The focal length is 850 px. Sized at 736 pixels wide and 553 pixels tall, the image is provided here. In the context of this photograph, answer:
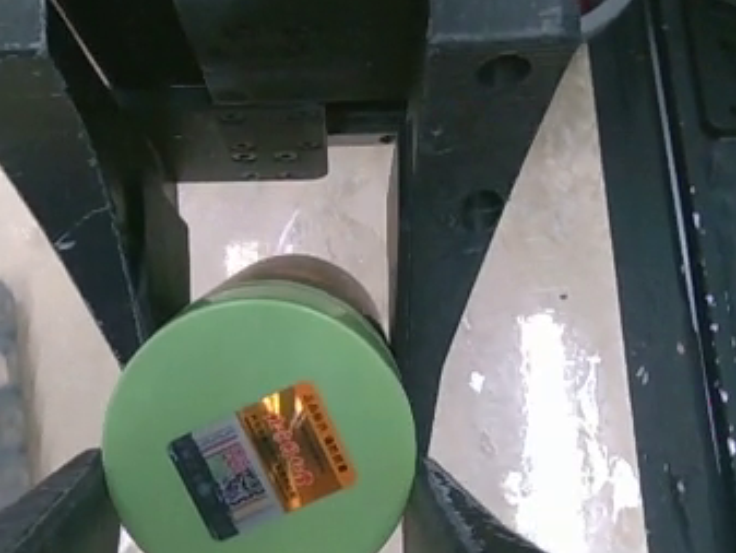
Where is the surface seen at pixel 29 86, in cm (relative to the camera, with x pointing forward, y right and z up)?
(13.2, -5.3, 3.0)

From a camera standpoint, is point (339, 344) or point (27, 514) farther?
point (339, 344)

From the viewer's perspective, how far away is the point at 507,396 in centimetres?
40.6

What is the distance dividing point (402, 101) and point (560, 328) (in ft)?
0.86

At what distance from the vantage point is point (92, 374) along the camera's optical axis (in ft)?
1.33

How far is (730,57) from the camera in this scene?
1.523 ft

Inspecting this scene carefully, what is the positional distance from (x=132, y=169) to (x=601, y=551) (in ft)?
0.97

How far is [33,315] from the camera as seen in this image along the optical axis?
418 mm

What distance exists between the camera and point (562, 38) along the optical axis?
126 millimetres

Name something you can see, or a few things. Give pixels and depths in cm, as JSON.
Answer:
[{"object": "cap", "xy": [260, 446], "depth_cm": 12.9}]

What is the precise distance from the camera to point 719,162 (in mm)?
450

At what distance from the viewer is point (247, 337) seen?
12.6 centimetres

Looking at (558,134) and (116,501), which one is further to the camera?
(558,134)

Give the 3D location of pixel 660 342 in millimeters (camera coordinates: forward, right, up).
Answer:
(418, 140, -32)

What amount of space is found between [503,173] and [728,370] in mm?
303

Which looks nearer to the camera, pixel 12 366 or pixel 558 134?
pixel 12 366

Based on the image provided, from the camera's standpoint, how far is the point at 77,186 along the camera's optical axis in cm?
15.2

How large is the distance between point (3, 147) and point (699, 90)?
40.1 centimetres
